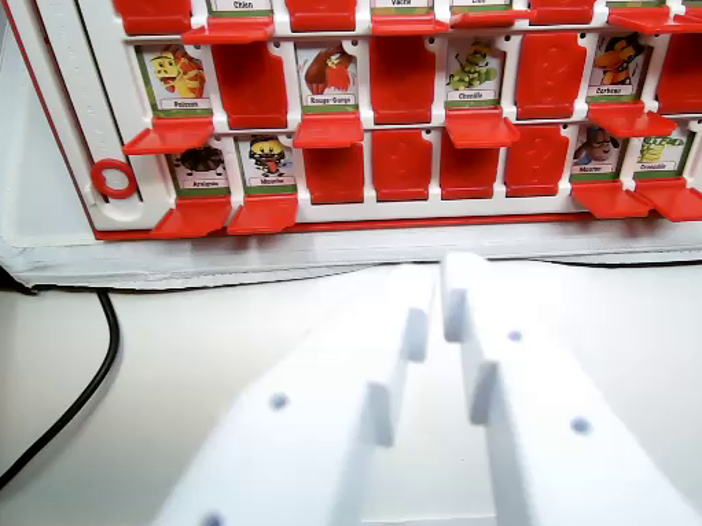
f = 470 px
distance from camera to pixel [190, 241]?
Roughly 24.7 centimeters.
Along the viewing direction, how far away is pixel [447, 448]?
Roughly 24.6 centimeters.
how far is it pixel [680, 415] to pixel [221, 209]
Roughly 25.1 centimeters.
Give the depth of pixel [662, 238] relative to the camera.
Roughly 24.2 centimeters.
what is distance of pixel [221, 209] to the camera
Roughly 22.8 centimeters.
